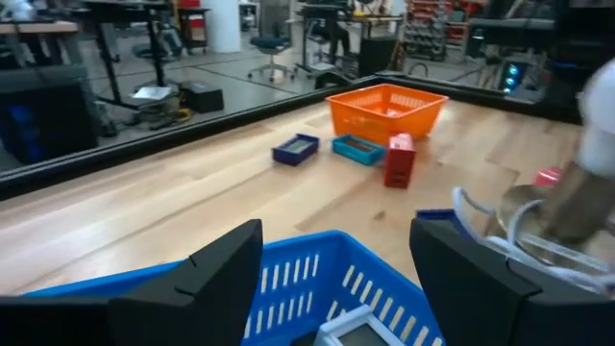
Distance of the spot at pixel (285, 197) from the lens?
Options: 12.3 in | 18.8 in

12.3 in

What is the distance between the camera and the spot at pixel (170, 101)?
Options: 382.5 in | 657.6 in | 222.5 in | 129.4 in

129.4 in

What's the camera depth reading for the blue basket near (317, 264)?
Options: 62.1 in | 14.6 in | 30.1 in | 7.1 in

7.1 in

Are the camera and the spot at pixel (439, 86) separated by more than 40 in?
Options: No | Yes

No

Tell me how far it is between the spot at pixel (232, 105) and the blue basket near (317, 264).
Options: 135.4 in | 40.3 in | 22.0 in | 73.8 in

135.4 in

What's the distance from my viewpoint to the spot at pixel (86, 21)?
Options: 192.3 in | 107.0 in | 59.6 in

107.0 in

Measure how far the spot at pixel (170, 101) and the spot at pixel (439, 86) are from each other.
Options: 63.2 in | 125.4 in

125.4 in

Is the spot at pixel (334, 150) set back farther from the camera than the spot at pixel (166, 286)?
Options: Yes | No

Yes

